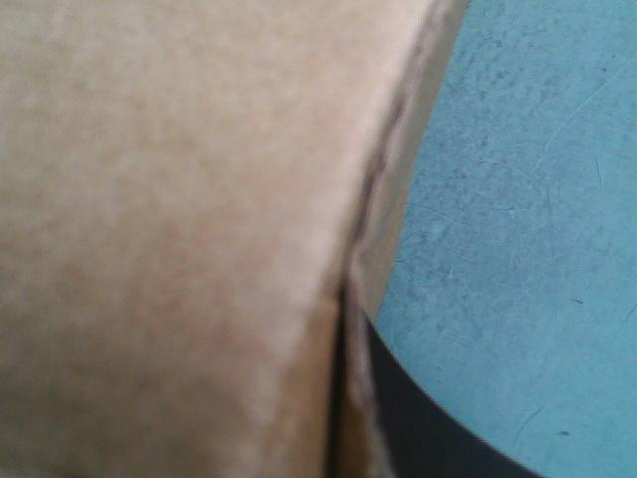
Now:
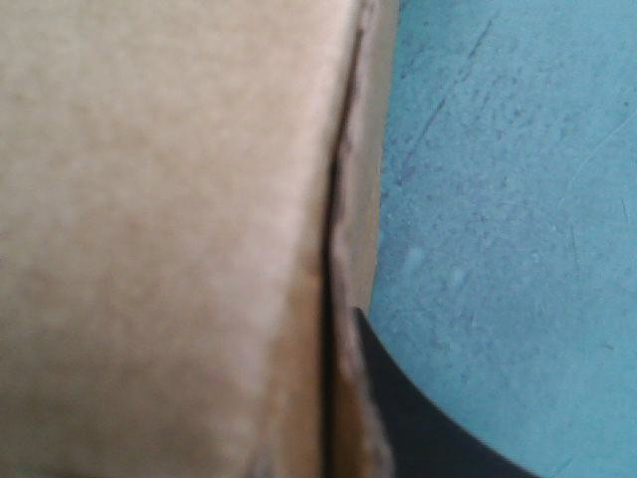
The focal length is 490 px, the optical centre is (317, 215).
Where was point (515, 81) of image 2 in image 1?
[499, 43]
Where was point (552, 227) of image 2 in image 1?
[530, 186]
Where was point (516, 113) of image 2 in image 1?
[499, 74]
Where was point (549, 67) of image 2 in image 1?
[533, 31]
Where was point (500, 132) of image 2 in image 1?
[483, 93]
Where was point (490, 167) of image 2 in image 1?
[471, 126]
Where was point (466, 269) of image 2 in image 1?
[444, 224]
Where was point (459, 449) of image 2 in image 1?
on the gripper
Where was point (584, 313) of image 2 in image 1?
[557, 268]
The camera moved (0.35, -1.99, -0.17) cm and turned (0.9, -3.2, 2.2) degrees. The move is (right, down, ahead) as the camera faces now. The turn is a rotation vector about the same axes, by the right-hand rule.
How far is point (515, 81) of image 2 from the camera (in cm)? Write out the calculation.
Match in image 1: (499, 43)
Lens distortion: small
Without the rotation = (499, 43) rotated by (-0.9, 3.2, -2.2) degrees = (523, 40)
Shift in y = 40 - 81 = -41 px
Pixels from centre = 40 - 215 = -175 px
Depth = (focal length * move down - pixels from centre * move ahead) / shift = (490 * (-1.99) - (-175) * (-0.17)) / (-41) = (-975.1 - 29.75) / (-41) = -1004.85 / (-41) = 24.5 cm
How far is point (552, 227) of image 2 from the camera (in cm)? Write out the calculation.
Match in image 1: (530, 186)
Lens distortion: small
Without the rotation = (530, 186) rotated by (-0.9, 3.2, -2.2) degrees = (562, 184)
Shift in y = 184 - 227 = -43 px
Pixels from centre = 184 - 215 = -31 px
Depth = (focal length * move down - pixels from centre * move ahead) / shift = (490 * (-1.99) - (-31) * (-0.17)) / (-43) = (-975.1 - 5.27) / (-43) = -980.37 / (-43) = 22.8 cm
